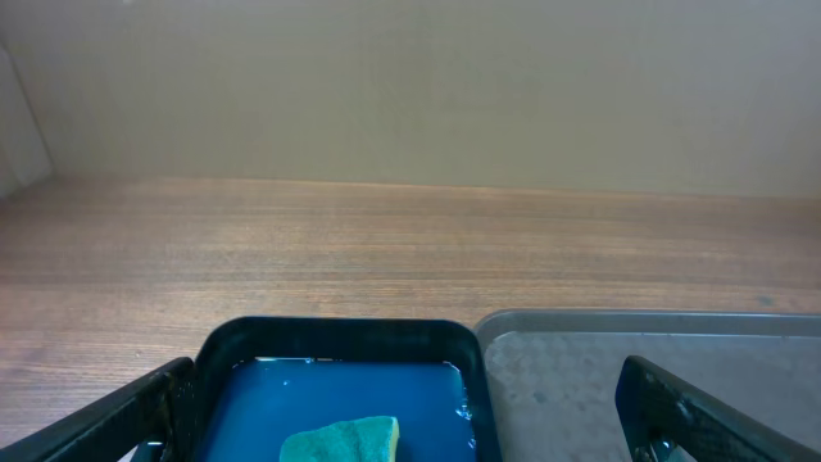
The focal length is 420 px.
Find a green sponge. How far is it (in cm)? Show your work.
Position in the image: (361, 440)
Edges: (286, 439), (397, 439)
Size in the image = 397 - 286 = 111 px
True size ≈ 6.1 cm
Depth = focal length * true size / size in the image = 420 * 6.1 / 111 = 23.1 cm
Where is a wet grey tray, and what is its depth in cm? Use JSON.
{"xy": [745, 354], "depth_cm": 33.6}
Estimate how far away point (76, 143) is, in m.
0.590
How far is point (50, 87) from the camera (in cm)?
55.0
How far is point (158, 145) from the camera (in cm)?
59.2
